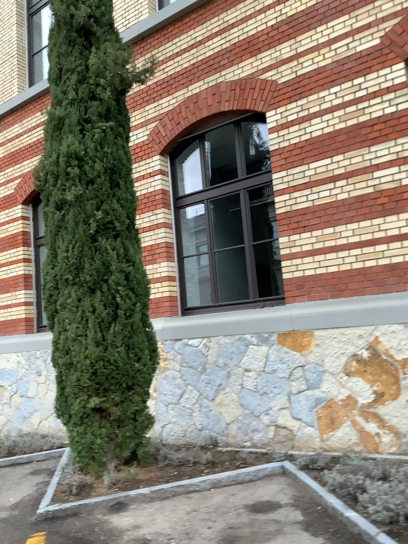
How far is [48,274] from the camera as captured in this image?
15.7 feet

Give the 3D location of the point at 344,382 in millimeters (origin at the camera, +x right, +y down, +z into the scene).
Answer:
(1450, 1195, 4633)

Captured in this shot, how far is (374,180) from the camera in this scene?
469cm

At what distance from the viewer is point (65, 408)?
450 cm

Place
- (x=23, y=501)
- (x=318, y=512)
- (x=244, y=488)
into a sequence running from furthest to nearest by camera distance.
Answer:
(x=23, y=501), (x=244, y=488), (x=318, y=512)

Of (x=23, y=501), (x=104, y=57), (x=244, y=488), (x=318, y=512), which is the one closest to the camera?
(x=318, y=512)

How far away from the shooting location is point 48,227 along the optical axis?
4.73 meters

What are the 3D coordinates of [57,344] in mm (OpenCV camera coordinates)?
(-1491, 800, 4617)

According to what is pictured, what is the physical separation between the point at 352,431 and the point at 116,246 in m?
2.98

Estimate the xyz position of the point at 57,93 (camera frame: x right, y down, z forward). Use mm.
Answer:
(-1575, -1866, 4875)

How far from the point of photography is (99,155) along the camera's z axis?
4715 mm

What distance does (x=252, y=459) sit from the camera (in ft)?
15.1

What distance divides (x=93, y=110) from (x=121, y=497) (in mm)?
3828

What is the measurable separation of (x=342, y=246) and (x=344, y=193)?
0.58 m

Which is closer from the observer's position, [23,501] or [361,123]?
[23,501]

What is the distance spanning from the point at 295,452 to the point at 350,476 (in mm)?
1045

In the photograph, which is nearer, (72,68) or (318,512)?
(318,512)

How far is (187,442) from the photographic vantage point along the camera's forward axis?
4930 mm

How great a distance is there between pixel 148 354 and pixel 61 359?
89cm

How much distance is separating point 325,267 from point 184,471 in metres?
2.60

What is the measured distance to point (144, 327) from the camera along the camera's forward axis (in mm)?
4766

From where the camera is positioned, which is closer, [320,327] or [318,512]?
[318,512]

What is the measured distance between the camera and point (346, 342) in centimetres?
466
